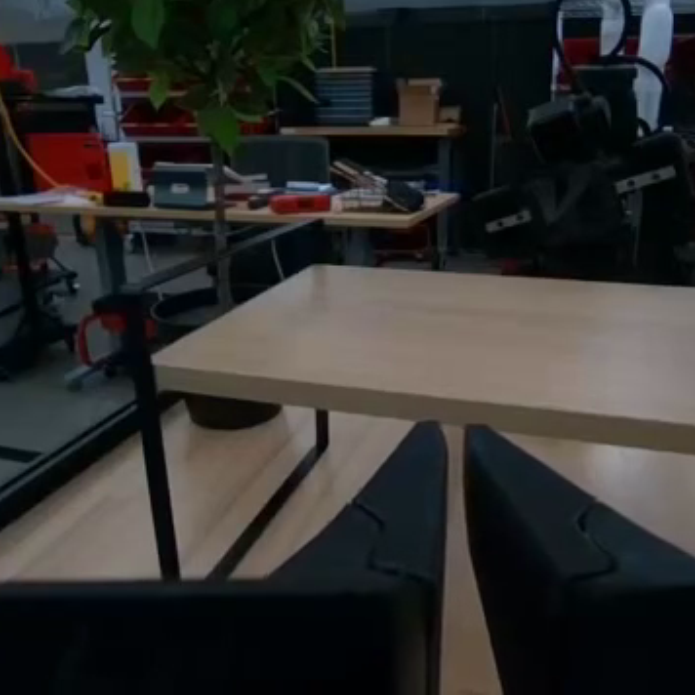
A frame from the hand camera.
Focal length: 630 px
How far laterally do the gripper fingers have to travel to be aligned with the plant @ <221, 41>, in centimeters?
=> 12.9 centimeters left to line up with the plant @ <221, 41>.
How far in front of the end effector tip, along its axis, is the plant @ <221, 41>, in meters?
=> About 0.370 meters, forward only.
